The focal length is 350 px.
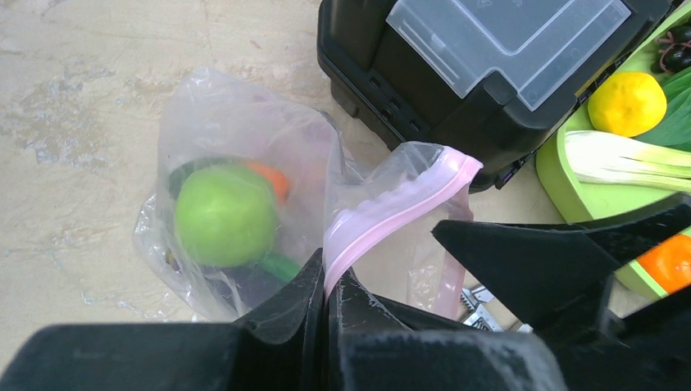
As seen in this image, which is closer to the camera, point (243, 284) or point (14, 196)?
point (243, 284)

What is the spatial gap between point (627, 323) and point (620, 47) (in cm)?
17.9

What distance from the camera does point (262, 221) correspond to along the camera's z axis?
0.299m

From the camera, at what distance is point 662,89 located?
1.383 ft

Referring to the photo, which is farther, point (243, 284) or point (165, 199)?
point (165, 199)

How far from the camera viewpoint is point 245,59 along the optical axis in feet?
1.359

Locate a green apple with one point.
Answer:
(225,214)

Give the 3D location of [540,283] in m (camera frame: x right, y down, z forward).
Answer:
(0.105, 0.047, 0.187)

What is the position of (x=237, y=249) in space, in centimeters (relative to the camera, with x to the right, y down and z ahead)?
(-9.0, 4.5, 29.4)

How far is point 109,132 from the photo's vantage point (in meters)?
0.387

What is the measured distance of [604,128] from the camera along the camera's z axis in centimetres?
41.0

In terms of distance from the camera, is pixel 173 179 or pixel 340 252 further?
pixel 173 179

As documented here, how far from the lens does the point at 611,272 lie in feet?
0.549

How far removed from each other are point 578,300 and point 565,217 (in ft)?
0.899

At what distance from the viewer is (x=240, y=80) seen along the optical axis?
1.336ft

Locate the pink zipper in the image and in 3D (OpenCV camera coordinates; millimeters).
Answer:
(399, 208), at (19, 5, 124)

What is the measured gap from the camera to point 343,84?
0.312 meters

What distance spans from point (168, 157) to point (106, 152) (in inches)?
2.83

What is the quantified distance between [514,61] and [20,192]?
47.7 cm
